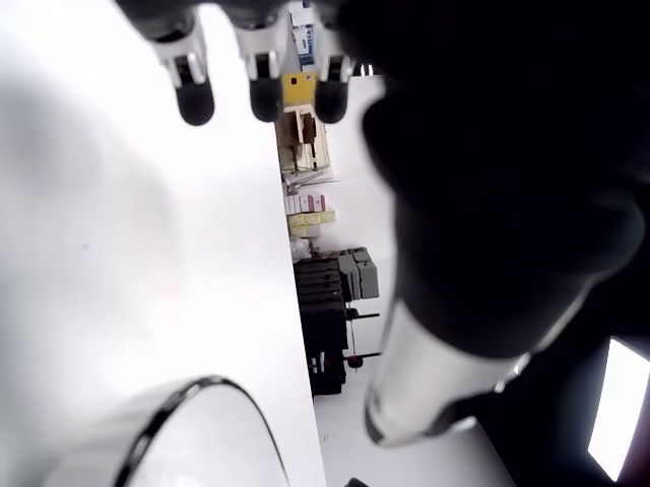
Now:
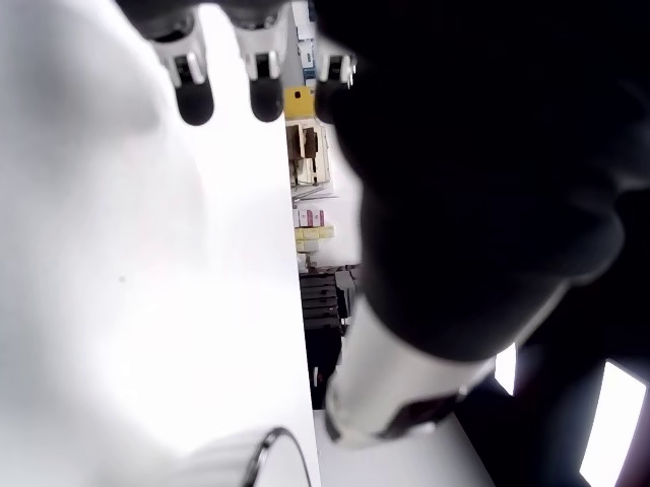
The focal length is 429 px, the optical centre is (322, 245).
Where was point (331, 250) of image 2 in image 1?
[333, 234]
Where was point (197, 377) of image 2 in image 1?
[166, 344]
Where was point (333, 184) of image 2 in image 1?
[333, 168]
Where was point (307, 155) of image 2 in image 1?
[305, 141]
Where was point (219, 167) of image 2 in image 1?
[191, 151]
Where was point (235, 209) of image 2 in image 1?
[210, 190]
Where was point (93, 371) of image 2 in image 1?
[57, 326]
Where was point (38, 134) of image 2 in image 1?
[7, 127]
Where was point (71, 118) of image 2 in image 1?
[36, 112]
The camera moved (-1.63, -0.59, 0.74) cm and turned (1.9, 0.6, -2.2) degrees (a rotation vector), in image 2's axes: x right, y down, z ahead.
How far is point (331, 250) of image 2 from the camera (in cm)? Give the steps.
Same point in image 1: (333, 234)
Lens distortion: small
Corrected for the turn = (333, 234) rotated by (-1.9, -0.6, 2.2) degrees = (329, 249)
Parallax in x = 329 - 331 = -2 px, too small to triangulate
Depth ≈ 368.8 cm
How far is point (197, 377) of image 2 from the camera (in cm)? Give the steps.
Same point in image 1: (166, 344)
Lens distortion: too large to triangulate
Depth ≈ 12.7 cm
